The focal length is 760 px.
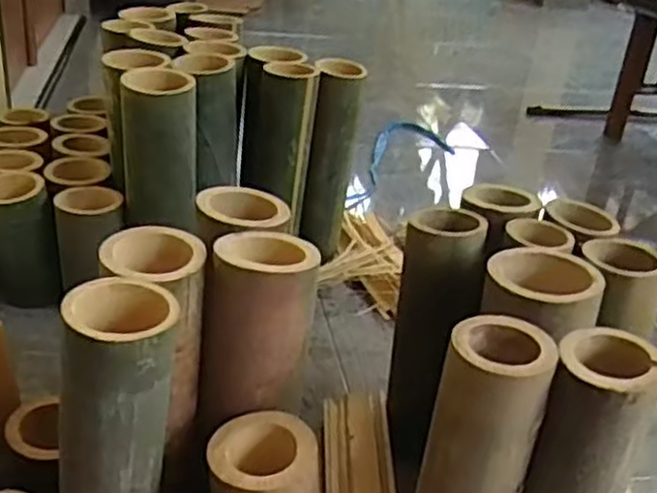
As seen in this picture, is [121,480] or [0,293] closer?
[121,480]

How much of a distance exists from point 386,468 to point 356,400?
124 mm

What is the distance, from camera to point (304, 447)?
2.088 feet

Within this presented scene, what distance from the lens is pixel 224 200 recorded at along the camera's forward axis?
747 millimetres

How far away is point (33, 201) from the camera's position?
3.244 ft

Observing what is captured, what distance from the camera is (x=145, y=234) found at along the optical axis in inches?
26.47

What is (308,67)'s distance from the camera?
3.351 feet

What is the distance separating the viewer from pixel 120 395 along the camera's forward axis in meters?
0.57

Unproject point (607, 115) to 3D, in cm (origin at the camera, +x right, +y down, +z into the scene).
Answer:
(72.5, -34.0, 198.5)

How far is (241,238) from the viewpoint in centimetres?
68.3

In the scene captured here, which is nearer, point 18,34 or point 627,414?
point 627,414

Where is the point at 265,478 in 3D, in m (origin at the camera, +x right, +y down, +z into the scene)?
(-0.051, 0.187, 0.613)

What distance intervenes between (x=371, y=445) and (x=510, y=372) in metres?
0.33

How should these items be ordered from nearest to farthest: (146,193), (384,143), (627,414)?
(627,414) < (146,193) < (384,143)

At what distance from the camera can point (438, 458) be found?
611 millimetres

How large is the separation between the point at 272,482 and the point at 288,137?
54.3 cm

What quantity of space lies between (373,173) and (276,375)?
1.02 meters

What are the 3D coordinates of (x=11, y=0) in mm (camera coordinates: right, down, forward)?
(-766, -593, 1833)

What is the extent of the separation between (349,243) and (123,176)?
0.37m

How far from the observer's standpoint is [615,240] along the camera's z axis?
76.9cm

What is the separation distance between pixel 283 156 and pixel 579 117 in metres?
1.28

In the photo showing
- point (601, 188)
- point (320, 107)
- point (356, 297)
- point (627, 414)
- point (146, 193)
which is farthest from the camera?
point (601, 188)
